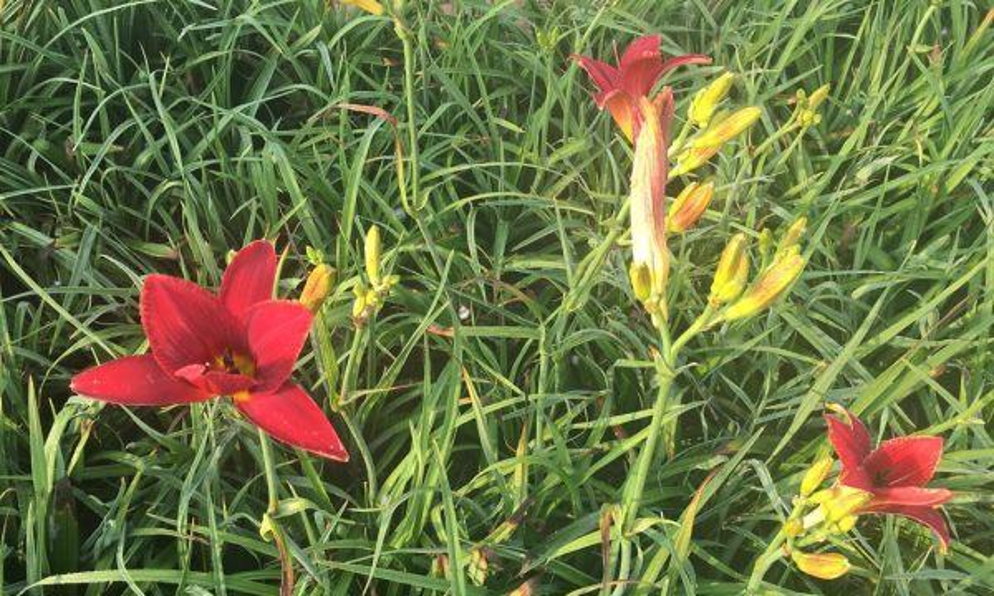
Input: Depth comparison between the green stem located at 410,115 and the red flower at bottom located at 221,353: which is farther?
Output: the green stem
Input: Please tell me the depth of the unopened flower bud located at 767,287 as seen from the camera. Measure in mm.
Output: ~711 mm
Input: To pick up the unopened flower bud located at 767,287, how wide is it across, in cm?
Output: ~1.2 cm
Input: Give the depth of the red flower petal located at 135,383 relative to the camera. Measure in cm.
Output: ~68.8 cm
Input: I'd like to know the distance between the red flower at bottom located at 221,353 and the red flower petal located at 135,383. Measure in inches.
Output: ~2.1 in
